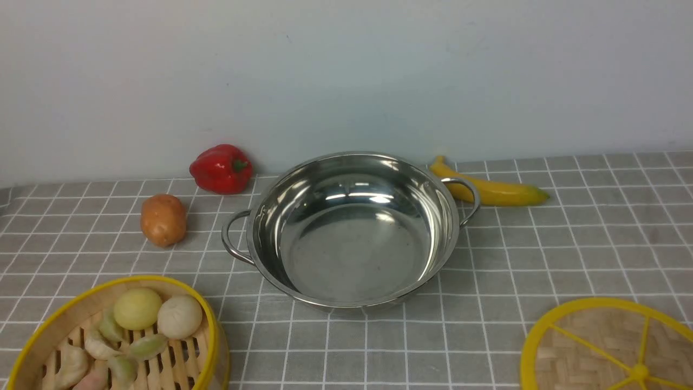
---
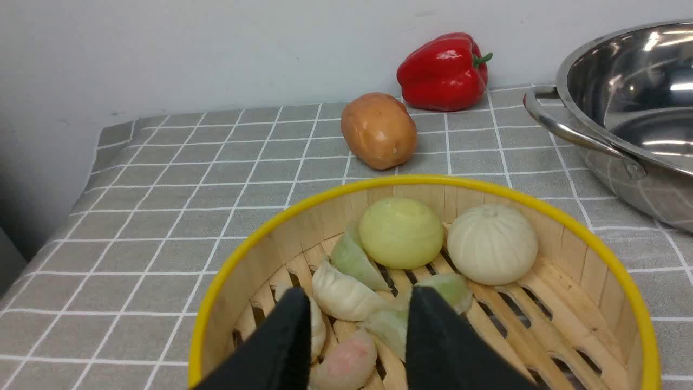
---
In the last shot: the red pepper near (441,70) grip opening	8.6 cm.
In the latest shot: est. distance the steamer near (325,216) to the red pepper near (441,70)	21.8 cm.
